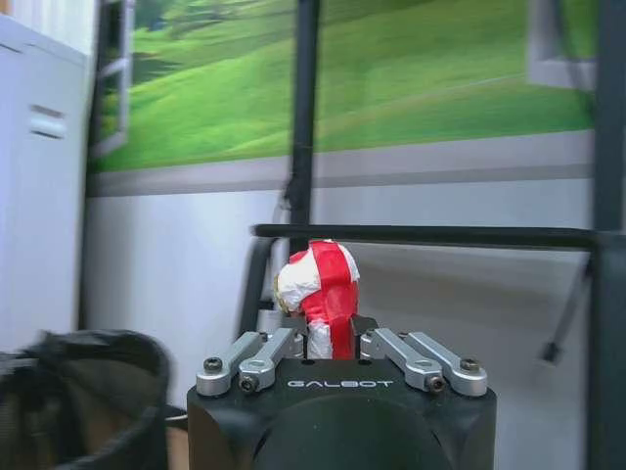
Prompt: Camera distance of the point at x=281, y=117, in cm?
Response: 96.8 cm

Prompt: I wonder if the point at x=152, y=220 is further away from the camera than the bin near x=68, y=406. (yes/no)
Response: yes

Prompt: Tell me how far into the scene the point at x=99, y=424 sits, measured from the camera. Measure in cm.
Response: 55.4 cm

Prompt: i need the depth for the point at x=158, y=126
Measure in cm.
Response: 119.3 cm

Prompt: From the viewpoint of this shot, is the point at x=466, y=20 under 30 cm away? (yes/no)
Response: no

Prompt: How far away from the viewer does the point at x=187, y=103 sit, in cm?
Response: 113.5 cm

